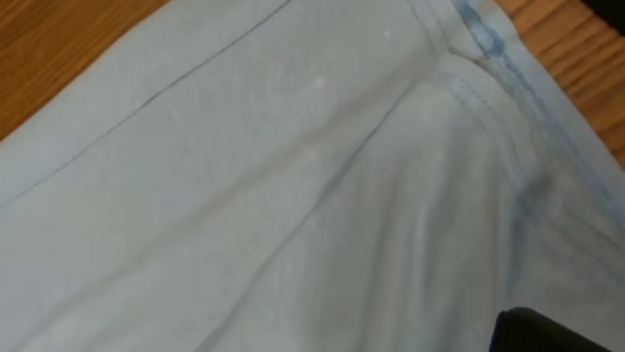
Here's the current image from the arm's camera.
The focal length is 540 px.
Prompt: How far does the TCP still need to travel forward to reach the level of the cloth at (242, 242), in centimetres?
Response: 14.9

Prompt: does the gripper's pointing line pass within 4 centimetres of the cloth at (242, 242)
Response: no

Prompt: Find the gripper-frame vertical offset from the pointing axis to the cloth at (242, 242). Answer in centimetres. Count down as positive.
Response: 8.6

